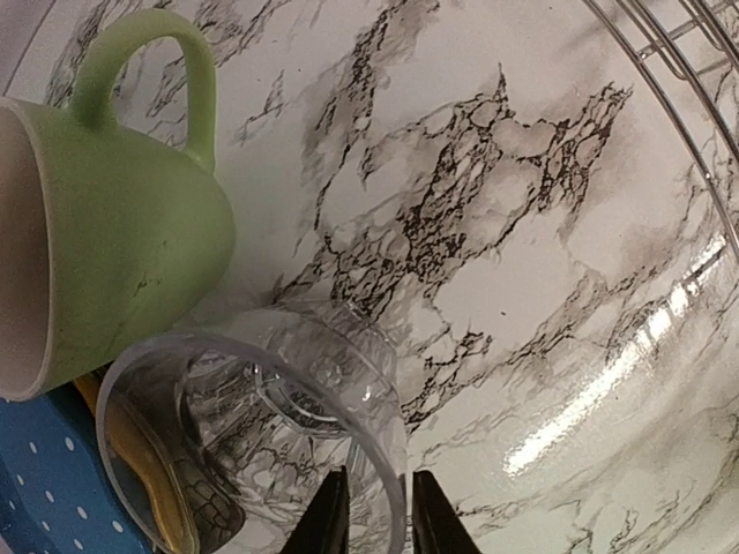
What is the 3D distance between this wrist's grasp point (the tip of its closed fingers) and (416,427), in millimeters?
72

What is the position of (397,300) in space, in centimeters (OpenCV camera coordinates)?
(0.8, 0.6, 15.5)

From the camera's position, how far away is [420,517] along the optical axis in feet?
0.235

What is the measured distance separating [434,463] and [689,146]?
183 mm

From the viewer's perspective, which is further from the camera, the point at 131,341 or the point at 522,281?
the point at 522,281

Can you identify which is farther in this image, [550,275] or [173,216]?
[550,275]

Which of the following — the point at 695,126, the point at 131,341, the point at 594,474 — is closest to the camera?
the point at 131,341

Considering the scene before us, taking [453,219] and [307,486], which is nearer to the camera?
[453,219]

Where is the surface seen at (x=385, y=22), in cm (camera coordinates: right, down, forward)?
(0.4, -10.8, 13.6)

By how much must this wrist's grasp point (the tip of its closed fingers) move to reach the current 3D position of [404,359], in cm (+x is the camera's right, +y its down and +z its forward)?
(1.0, -2.3, 6.5)

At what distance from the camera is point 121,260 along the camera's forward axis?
3.14 inches

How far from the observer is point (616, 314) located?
0.464 feet

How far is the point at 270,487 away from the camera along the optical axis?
0.565 ft

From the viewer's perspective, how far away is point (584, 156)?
0.438 feet

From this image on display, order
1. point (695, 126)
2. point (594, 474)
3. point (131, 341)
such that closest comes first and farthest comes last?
1. point (131, 341)
2. point (695, 126)
3. point (594, 474)

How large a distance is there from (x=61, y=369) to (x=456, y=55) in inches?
6.54

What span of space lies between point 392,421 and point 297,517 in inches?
3.37

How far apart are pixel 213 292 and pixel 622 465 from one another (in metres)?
0.213

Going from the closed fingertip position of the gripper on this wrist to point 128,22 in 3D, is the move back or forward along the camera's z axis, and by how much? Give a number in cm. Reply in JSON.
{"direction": "back", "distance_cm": 2.8}

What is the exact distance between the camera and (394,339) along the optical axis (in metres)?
0.157

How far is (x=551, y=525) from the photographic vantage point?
0.531 feet

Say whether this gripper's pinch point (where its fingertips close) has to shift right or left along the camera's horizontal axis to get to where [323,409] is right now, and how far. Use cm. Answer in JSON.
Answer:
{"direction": "left", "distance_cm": 2.4}

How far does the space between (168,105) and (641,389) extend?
257 mm

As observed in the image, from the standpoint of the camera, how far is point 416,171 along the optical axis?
0.476 ft

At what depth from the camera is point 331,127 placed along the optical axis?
0.147 meters

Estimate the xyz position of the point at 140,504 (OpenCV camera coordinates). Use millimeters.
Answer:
(-105, 97, 132)
